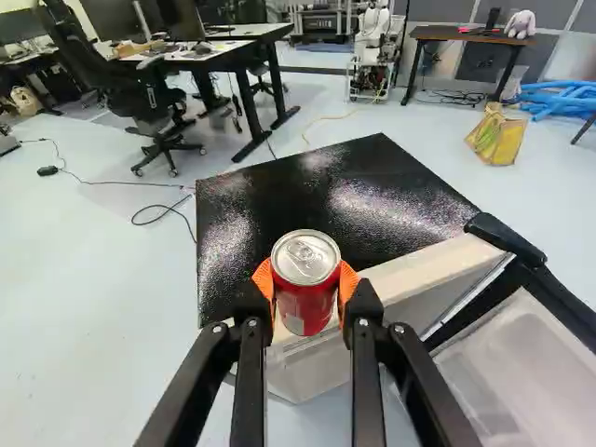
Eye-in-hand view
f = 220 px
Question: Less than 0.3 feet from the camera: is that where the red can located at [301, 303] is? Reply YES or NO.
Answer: NO

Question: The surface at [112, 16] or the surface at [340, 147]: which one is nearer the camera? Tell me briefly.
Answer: the surface at [340, 147]

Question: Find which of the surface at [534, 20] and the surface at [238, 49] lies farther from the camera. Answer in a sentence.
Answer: My answer is the surface at [534, 20].

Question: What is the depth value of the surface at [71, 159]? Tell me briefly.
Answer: Around 7.5 feet.

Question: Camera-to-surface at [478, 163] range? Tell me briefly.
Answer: Maybe 5.9 feet.

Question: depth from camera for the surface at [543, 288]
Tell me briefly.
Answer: 0.9 feet from the camera.

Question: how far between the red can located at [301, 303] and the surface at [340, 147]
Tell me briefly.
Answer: Straight line: 1.5 feet.

